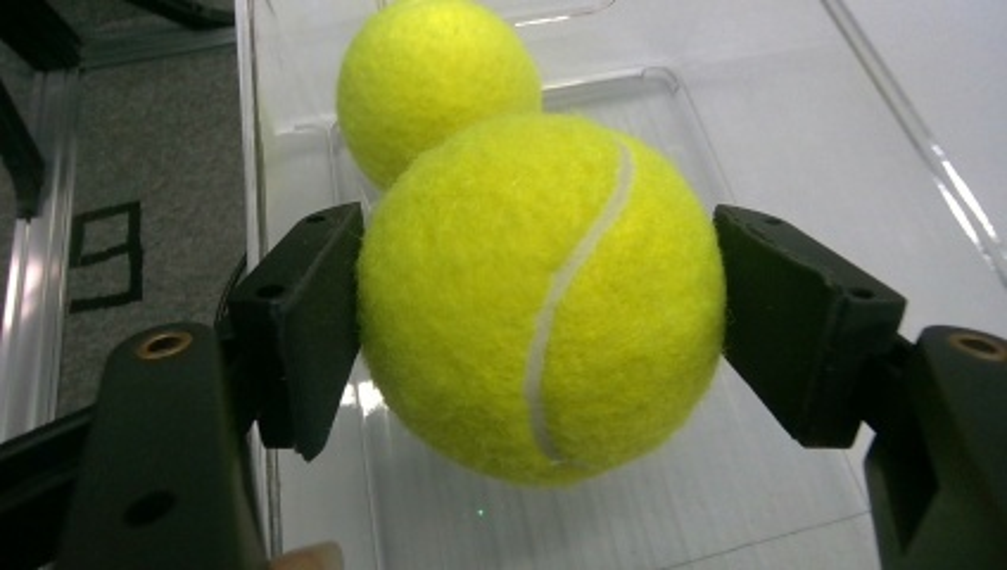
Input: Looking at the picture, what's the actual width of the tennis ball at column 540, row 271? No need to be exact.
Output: Approximately 7 cm
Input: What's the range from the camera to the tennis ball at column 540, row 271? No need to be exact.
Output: Approximately 8 cm
